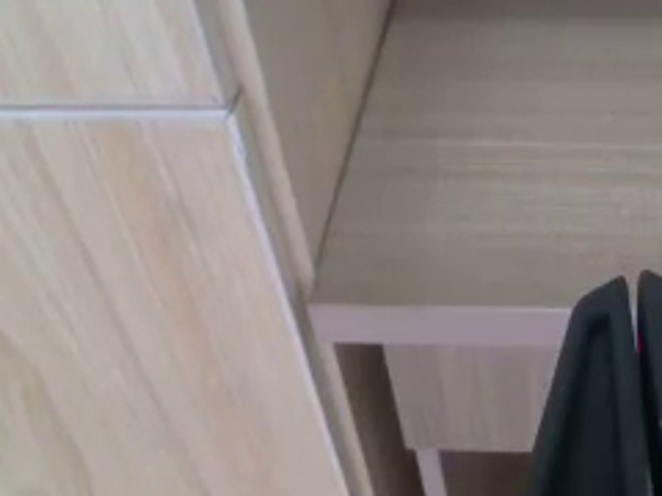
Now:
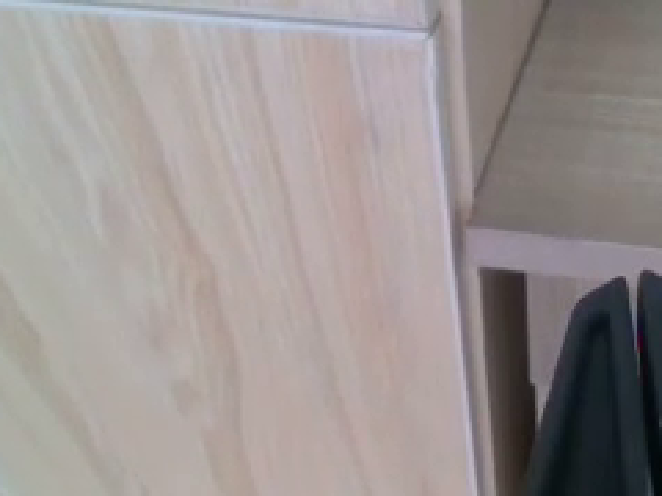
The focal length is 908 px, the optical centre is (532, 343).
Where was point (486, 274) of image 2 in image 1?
[341, 349]
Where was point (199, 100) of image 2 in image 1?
out of view
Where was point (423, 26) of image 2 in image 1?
[220, 103]
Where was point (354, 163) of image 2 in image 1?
[171, 251]
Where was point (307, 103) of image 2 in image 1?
[107, 193]
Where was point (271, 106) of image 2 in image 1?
[67, 199]
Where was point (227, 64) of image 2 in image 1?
[8, 160]
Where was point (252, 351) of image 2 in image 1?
[97, 450]
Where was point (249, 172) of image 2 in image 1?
[56, 269]
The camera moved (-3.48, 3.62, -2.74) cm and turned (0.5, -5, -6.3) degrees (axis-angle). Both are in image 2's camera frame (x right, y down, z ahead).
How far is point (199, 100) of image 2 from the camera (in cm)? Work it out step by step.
Match in image 1: out of view, so can't triangulate
Depth ≈ 45.3 cm
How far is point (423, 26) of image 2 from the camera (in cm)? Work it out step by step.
Match in image 1: (220, 103)
Lens distortion: small
With the camera's turn undone = (220, 103) rotated by (-0.5, 5, 6.3) degrees = (333, 90)
Disparity in x = 333 − 423 = -90 px
Pixels from centre = 333 − 532 = -199 px
Depth = (focal length × move right − pixels from centre × move ahead) ÷ disparity = (908 × (-3.48) − (-199) × (-2.74)) ÷ (-90) = (-3159.84 − 545.26) ÷ (-90) = -3705.1 ÷ (-90) = 41.2 cm
